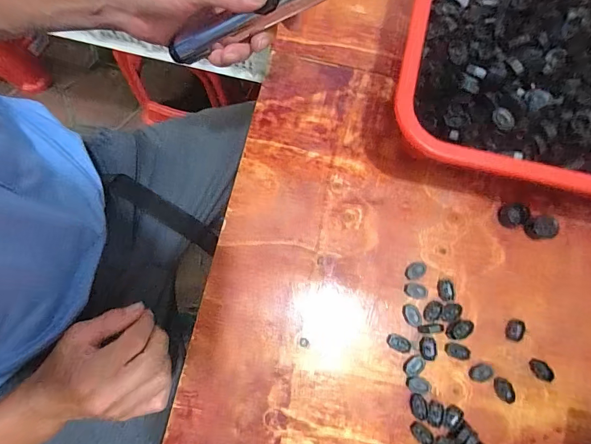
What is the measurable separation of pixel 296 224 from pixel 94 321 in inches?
8.20

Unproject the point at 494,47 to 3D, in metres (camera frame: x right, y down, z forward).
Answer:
(0.182, -0.159, 0.321)

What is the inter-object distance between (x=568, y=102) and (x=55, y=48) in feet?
4.238

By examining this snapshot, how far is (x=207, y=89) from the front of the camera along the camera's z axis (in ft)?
2.626

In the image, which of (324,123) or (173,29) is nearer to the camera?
(173,29)

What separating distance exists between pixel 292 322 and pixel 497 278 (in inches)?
8.44

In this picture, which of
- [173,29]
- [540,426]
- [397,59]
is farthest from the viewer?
[397,59]

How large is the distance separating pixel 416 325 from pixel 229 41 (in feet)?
1.037

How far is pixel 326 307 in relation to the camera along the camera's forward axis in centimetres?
35.5

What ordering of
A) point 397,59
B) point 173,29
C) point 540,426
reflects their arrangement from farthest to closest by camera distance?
point 397,59
point 540,426
point 173,29

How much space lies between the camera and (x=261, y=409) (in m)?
0.334

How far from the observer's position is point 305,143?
38.9 cm

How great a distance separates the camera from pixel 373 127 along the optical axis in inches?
15.57

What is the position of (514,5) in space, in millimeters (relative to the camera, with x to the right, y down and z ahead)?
(203, -201, 326)

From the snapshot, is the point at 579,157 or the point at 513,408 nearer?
the point at 579,157

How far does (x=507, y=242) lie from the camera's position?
0.373 meters

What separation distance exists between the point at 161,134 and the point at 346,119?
274 mm

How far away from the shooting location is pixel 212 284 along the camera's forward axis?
355 millimetres

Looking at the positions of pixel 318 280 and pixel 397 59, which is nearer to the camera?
pixel 318 280

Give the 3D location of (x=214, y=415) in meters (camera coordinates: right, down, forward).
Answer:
(-0.075, 0.178, 0.331)

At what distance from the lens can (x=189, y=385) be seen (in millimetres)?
335

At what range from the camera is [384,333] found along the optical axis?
0.350m

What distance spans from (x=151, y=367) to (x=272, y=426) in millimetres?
122
